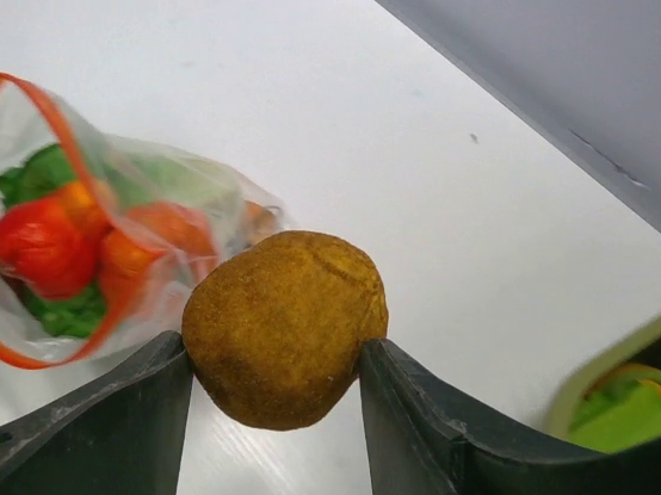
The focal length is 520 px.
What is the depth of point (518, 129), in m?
0.579
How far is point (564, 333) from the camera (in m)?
0.465
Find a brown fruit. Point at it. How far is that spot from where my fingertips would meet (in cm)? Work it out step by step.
Where the fingertips would meet: at (276, 345), depth ≈ 14.9 cm
Brown fruit: at (286, 308), depth ≈ 12.8 cm
Forward = object depth − fingertip depth = 12.8 − 14.9 = -2.1 cm
Right of the fingertips ≈ 0.3 cm
Down from the fingertips ≈ -1.2 cm
Distance = √(forward² + right² + down²) = √((-2.1)² + 0.3² + (-1.2)²) = 2.4 cm
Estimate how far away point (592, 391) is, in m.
0.310
